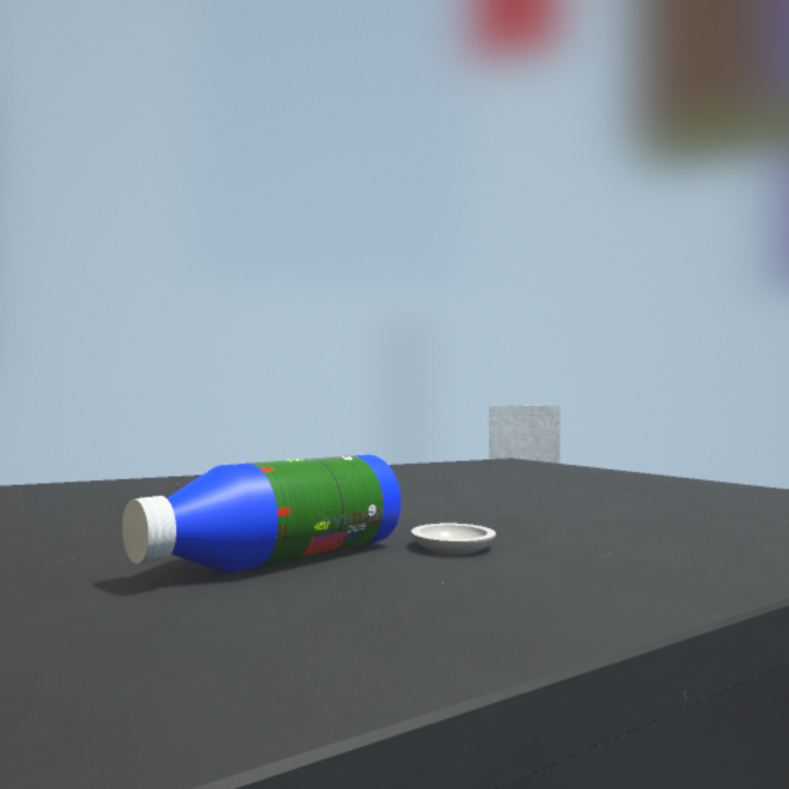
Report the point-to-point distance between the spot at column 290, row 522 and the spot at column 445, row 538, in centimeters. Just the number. 9
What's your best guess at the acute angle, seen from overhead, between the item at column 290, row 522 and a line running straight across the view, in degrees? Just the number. 45
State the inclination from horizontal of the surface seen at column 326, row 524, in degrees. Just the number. 78
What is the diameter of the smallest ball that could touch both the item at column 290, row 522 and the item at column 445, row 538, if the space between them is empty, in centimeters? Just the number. 1
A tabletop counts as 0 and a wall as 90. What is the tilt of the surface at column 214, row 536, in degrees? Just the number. 80
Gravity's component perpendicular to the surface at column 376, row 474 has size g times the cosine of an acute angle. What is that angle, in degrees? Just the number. 49
